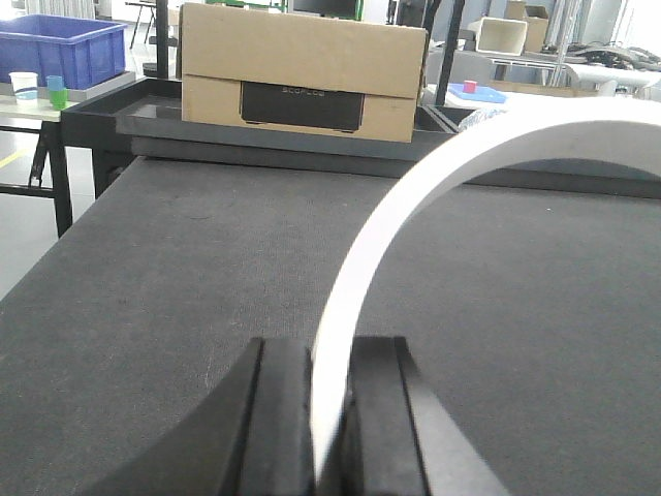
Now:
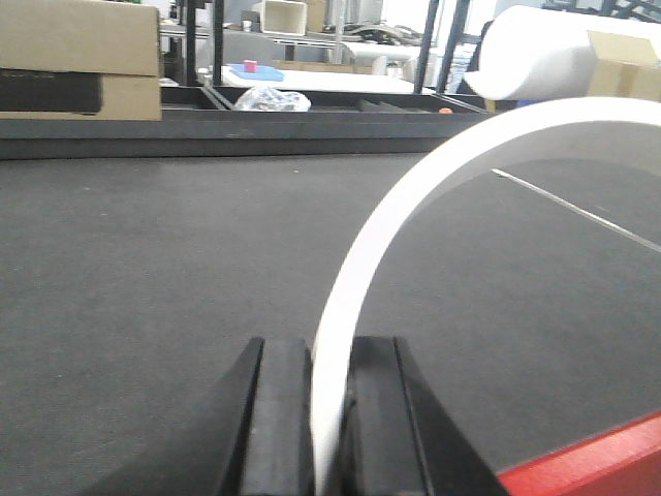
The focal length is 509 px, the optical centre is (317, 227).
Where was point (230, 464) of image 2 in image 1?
on the gripper
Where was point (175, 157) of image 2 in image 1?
hidden
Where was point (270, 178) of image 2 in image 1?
[517, 211]
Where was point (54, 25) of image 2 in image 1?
[333, 48]
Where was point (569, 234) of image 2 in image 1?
out of view
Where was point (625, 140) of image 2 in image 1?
moved
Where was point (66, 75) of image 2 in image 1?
[335, 95]
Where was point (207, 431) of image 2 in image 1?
on the gripper
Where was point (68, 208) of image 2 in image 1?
[331, 220]
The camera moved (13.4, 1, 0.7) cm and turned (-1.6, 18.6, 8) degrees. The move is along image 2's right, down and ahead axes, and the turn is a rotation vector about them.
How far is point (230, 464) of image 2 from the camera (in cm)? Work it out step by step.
Same point in image 1: it moves with the camera, so can't triangulate
Estimated depth: about 7.3 cm
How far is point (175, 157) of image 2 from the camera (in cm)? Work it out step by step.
Same point in image 1: hidden, so can't triangulate
Estimated depth: about 103.6 cm
